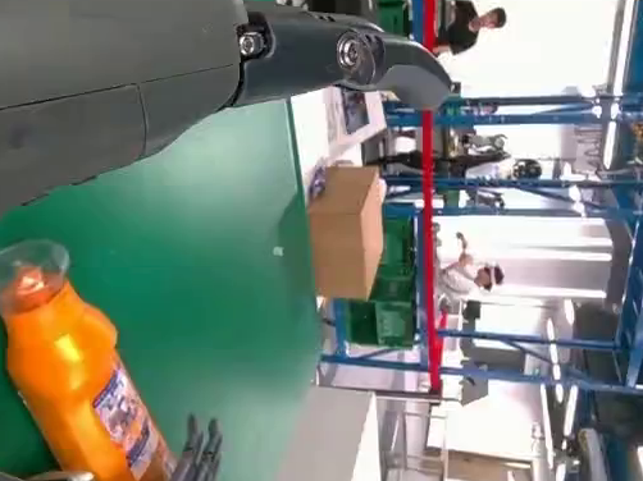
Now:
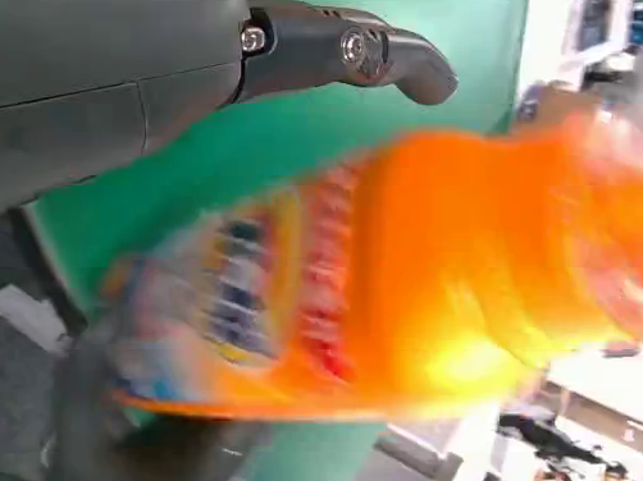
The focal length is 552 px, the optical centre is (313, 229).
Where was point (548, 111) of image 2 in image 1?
[339, 186]
